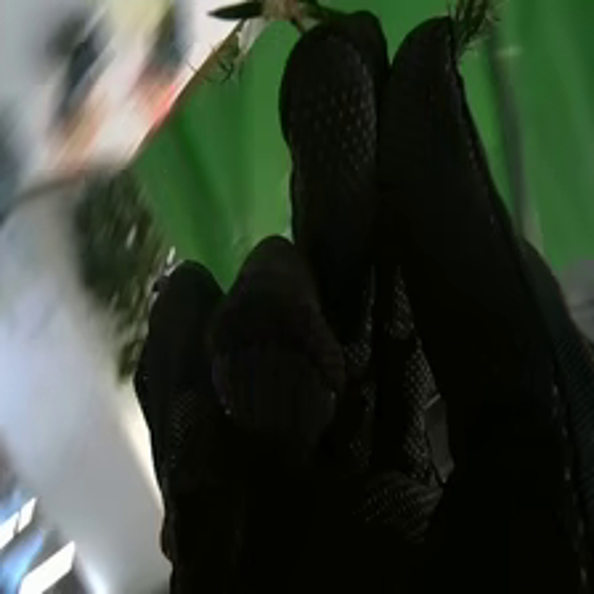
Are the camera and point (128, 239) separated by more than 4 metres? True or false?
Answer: False
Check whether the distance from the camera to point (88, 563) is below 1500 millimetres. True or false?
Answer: False
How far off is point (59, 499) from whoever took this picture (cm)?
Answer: About 278.8 centimetres
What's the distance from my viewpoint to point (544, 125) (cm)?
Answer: About 121.2 centimetres
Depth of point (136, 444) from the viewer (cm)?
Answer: About 274.2 centimetres
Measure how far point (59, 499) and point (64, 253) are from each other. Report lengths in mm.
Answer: About 1345 millimetres
